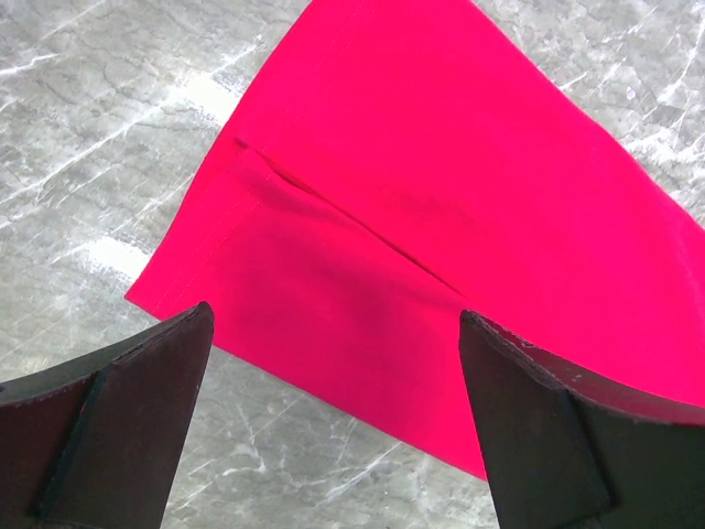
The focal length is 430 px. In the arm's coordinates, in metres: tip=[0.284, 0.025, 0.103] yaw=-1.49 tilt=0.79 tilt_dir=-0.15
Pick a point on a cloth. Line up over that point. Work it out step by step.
Cloth: pixel (400, 176)
Where the gripper would land: (304, 281)
Error right in the image ≈ 0.053 m
Error up in the image ≈ 0.057 m
Image right, in the arm's axes = (cos(yaw), sin(yaw)) = (cos(-1.49), sin(-1.49)) = (0.081, -0.997)
Image up, in the arm's axes = (-sin(yaw), cos(yaw)) = (0.997, 0.081)
Move = error right × image right + error up × image up = 0.053 × (0.081, -0.997) + 0.057 × (0.997, 0.081) = (0.061, -0.048) m
Target = tip + move = (0.284, 0.025) + (0.061, -0.048) = (0.345, -0.023) m
Distance to move = √(0.061² + (-0.048)²) = 0.078 m
Already lined up (within 0.02 m)? 0.078 ≥ 0.02, so no
